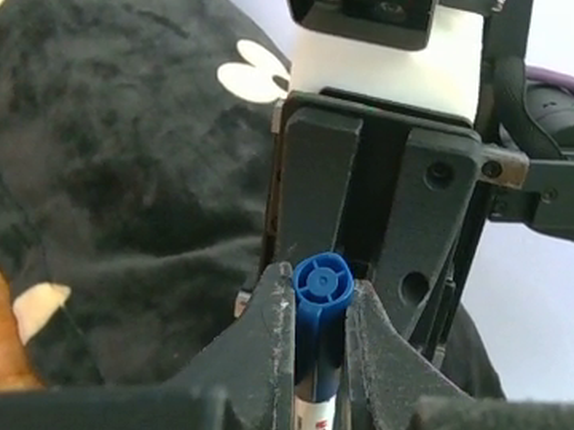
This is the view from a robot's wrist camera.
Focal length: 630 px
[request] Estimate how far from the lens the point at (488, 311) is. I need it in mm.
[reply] That's 721 millimeters.
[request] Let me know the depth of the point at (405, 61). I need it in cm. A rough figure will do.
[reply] The depth is 18 centimeters.
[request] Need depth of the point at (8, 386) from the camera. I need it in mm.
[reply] The depth is 395 millimeters.
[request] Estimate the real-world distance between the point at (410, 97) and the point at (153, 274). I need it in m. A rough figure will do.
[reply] ~0.24 meters
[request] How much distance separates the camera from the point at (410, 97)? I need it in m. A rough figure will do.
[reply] Approximately 0.18 meters.
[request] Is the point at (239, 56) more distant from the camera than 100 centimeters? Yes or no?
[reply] No.
